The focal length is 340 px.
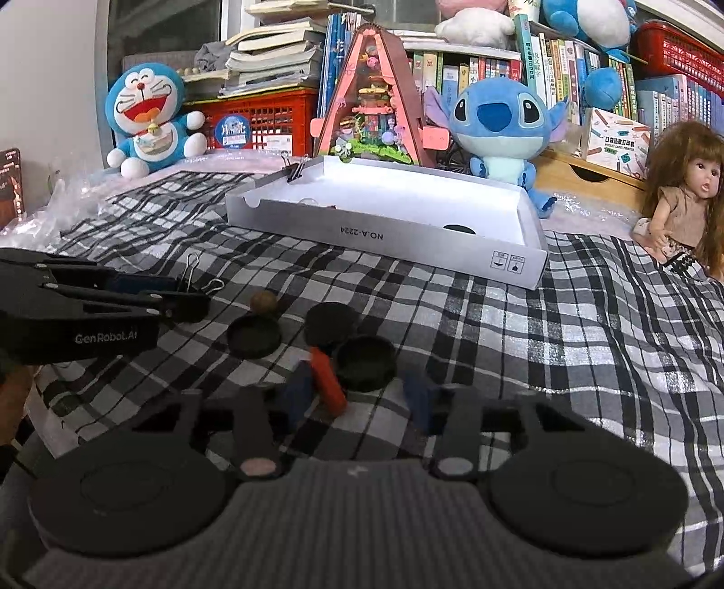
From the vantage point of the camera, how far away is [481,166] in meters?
0.42

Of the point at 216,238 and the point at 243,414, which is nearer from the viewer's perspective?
the point at 243,414

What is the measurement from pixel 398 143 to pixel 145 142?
19.80 inches

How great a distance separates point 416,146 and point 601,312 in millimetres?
332

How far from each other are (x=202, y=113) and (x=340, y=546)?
31.26 inches

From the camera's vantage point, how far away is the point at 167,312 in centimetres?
17.0

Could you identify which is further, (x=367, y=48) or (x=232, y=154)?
(x=232, y=154)

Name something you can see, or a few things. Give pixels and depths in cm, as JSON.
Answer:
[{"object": "orange stick", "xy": [328, 378], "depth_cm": 15.3}, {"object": "white box", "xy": [389, 238], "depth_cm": 27.1}]

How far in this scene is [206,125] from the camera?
643 millimetres

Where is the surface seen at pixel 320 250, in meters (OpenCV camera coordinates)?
(-0.032, -0.033, 0.285)

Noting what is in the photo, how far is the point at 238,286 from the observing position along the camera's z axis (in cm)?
24.0

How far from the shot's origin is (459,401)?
0.08 m

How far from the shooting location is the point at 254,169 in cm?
52.1

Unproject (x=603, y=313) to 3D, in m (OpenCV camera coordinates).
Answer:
(0.192, 0.019, 0.214)

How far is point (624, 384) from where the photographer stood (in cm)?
15.0

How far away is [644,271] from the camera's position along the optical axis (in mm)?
282

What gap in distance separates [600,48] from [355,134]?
489 millimetres

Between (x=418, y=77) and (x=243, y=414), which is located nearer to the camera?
(x=243, y=414)
